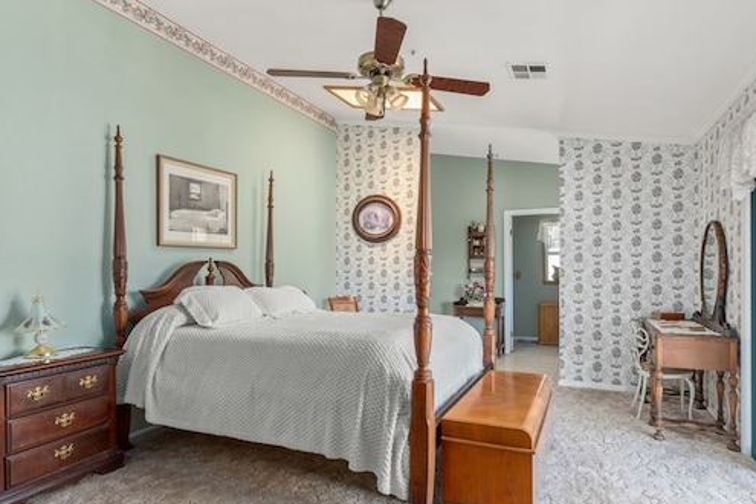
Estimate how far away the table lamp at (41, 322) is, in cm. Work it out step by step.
Edges: (41, 294), (27, 358)
Physical size ≈ 35.4 cm
Size in pixels = √((41 − 27)² + (358 − 294)²) = 66 px
Focal length ≈ 490 px
Distance from the camera = focal length × physical size ÷ size in pixels = 490 × 35.4 ÷ 66 = 262.8 cm
